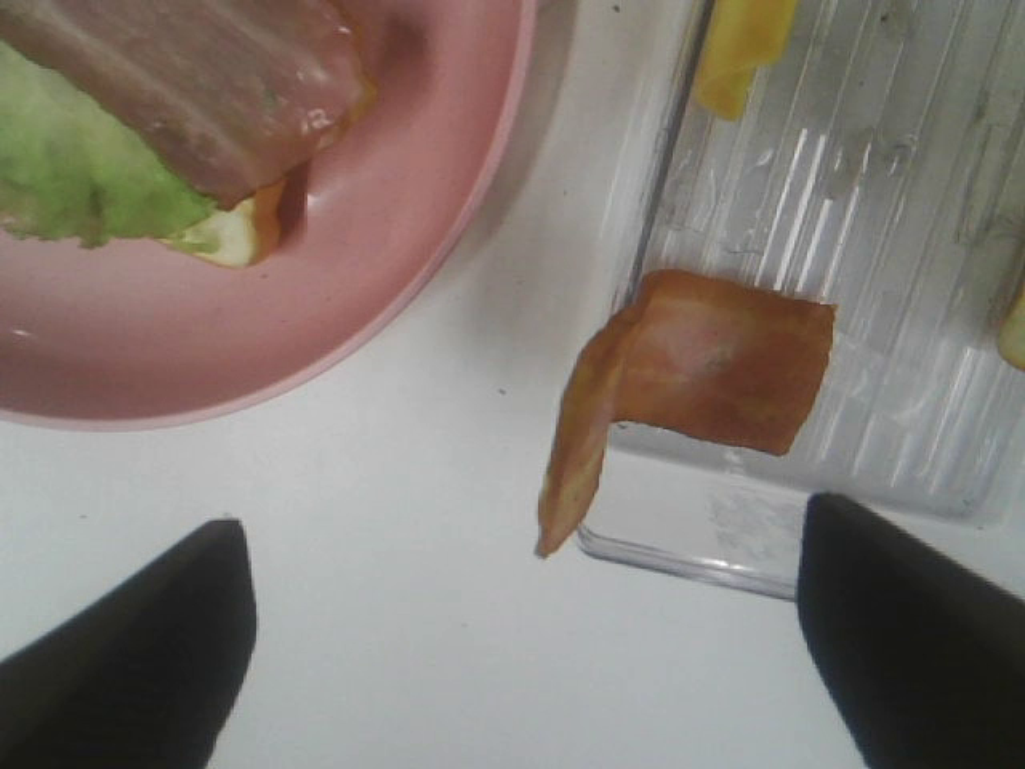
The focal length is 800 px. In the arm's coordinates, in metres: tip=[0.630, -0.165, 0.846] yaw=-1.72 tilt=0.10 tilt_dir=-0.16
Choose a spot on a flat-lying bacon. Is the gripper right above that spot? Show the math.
Flat-lying bacon: pixel (236, 87)
Where the gripper would land: (504, 373)
Gap right in the image ≈ -0.056 m
Gap up in the image ≈ 0.071 m
Image right, in the arm's axes = (cos(yaw), sin(yaw)) = (cos(-1.72), sin(-1.72)) = (-0.149, -0.989)
Image up, in the arm's axes = (-sin(yaw), cos(yaw)) = (0.989, -0.149)
Move = gap right × image right + gap up × image up = -0.056 × (-0.149, -0.989) + 0.071 × (0.989, -0.149) = (0.079, 0.045) m
Target = tip + move = (0.630, -0.165) + (0.079, 0.045) = (0.709, -0.120) m
Length of the move = √(0.079² + 0.045²) = 0.091 m
Lined up (within 0.02 m)? 0.091 ≥ 0.02, so no
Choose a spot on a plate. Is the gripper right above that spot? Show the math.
Plate: pixel (125, 335)
Where the gripper would land: (504, 373)
Gap right in the image ≈ -0.097 m
Gap up in the image ≈ 0.012 m
Image right, in the arm's axes = (cos(yaw), sin(yaw)) = (cos(-1.72), sin(-1.72)) = (-0.149, -0.989)
Image up, in the arm's axes = (-sin(yaw), cos(yaw)) = (0.989, -0.149)
Move = gap right × image right + gap up × image up = -0.097 × (-0.149, -0.989) + 0.012 × (0.989, -0.149) = (0.026, 0.094) m
Target = tip + move = (0.630, -0.165) + (0.026, 0.094) = (0.656, -0.071) m
Length of the move = √(0.026² + 0.094²) = 0.098 m
Lined up (within 0.02 m)? 0.098 ≥ 0.02, so no
